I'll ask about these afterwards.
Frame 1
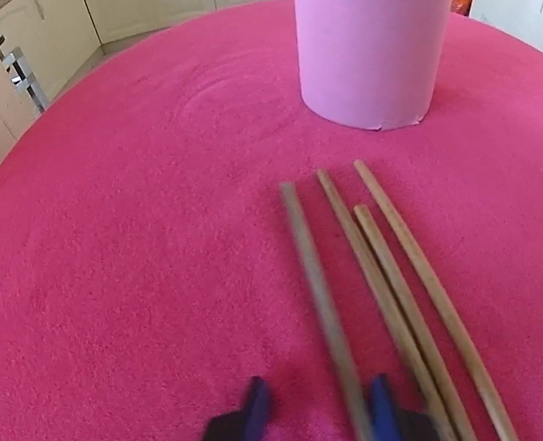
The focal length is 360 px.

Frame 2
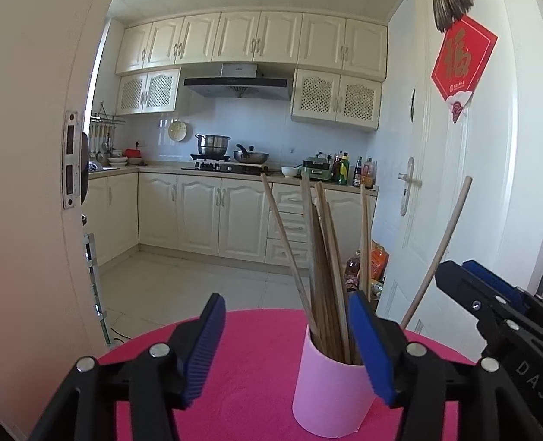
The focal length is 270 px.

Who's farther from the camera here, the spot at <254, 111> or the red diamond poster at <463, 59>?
the spot at <254, 111>
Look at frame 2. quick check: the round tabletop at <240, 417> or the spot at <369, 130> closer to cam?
the round tabletop at <240, 417>
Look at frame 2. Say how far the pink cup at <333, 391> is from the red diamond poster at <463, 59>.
90.2cm
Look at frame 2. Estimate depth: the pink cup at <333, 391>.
17.8cm
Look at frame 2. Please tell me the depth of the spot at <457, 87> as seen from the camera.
60.0cm
